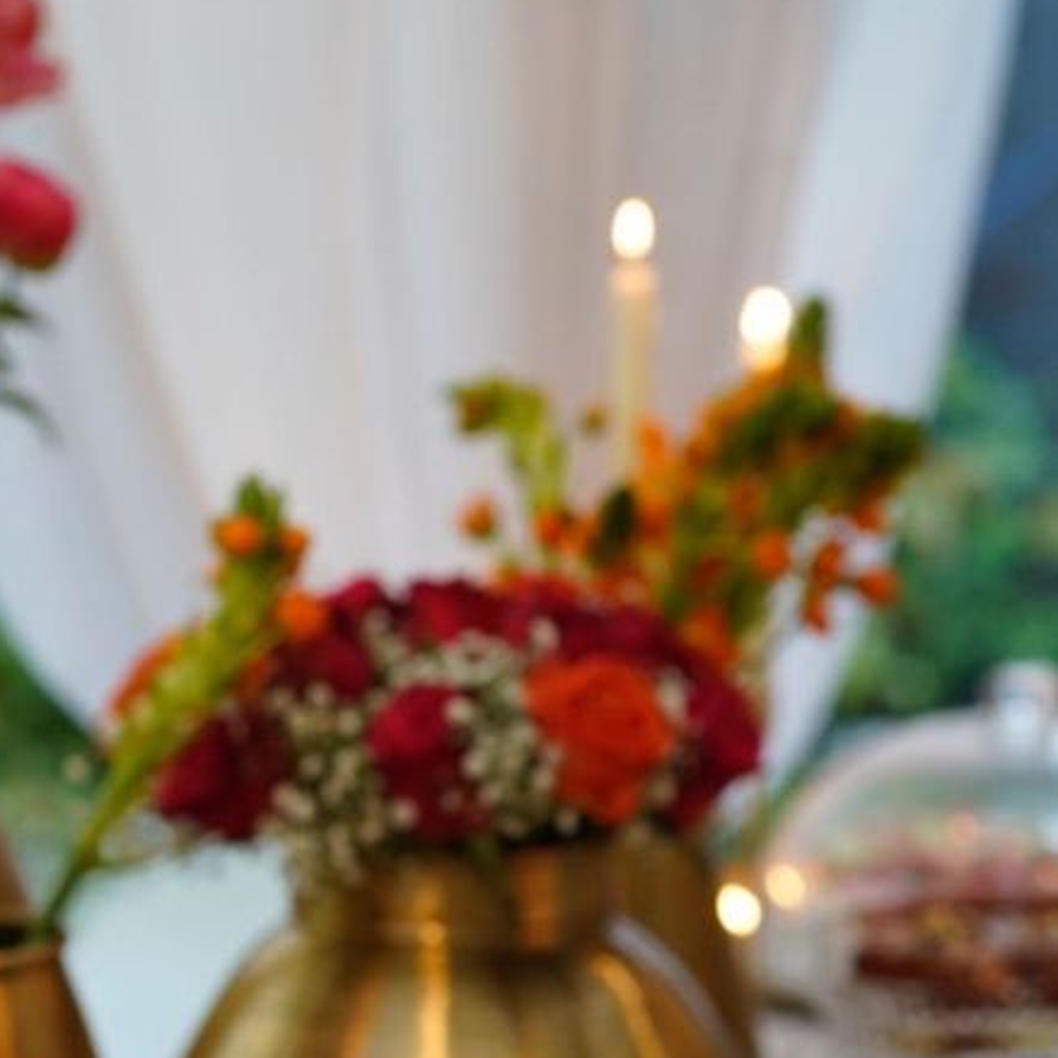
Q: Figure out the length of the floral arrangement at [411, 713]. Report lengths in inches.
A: 8.7 inches
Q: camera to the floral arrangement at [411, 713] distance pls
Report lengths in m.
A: 2.171 metres
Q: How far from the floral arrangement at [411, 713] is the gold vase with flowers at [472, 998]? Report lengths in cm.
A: 11.7 centimetres
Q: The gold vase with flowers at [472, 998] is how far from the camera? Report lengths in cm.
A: 223.3 centimetres
